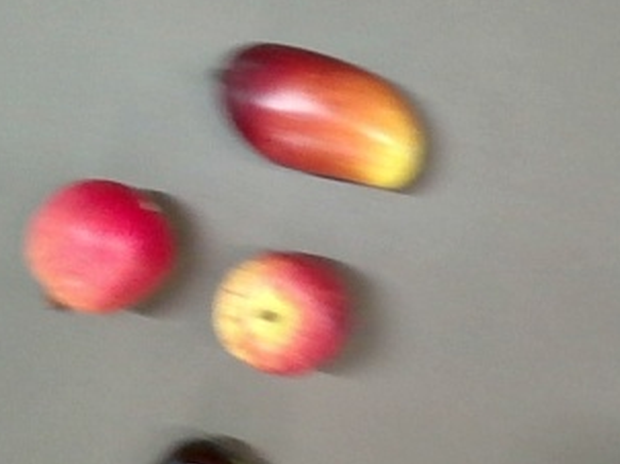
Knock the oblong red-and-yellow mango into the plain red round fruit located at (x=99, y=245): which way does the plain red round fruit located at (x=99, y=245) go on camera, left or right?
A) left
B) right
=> A)
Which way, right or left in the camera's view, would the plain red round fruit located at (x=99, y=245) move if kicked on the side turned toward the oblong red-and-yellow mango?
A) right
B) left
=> B)
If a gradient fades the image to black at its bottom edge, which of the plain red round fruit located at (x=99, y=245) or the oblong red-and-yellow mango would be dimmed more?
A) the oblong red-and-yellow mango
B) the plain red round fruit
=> B)
